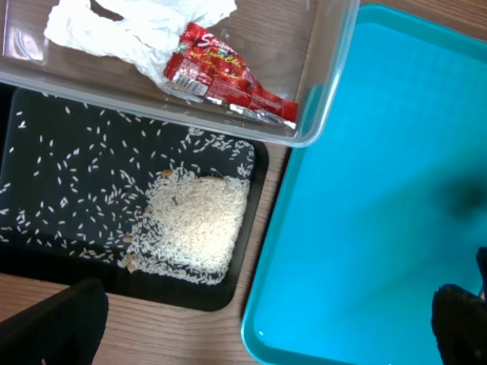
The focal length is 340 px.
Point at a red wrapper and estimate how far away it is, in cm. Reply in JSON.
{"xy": [208, 71], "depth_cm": 32.4}
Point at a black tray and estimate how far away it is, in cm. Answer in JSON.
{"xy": [25, 260], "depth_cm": 35.3}
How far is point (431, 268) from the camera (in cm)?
40.9
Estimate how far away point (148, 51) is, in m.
0.312
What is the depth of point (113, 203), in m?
0.356
